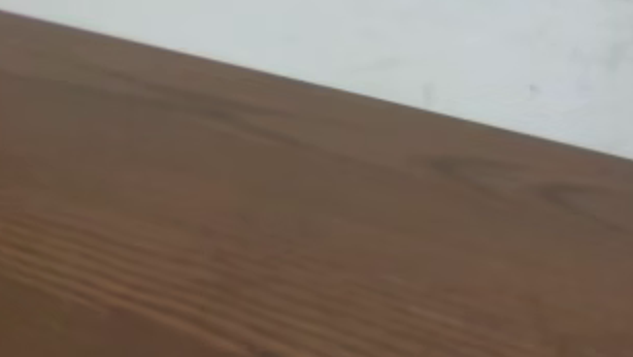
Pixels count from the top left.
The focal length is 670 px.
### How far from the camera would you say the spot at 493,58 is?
About 0.585 meters.

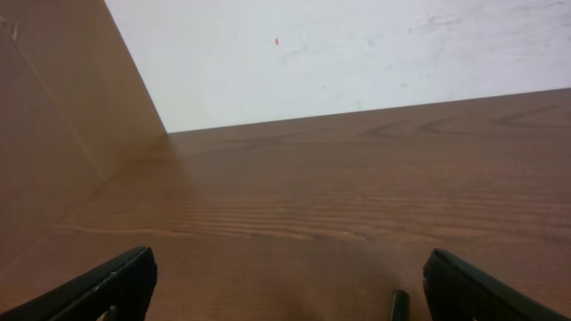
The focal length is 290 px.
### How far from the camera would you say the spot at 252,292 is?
About 0.293 meters.

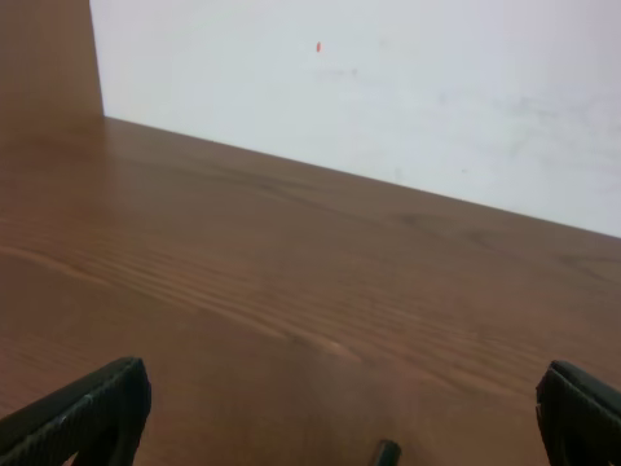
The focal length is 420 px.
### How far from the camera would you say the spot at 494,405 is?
About 0.297 meters.

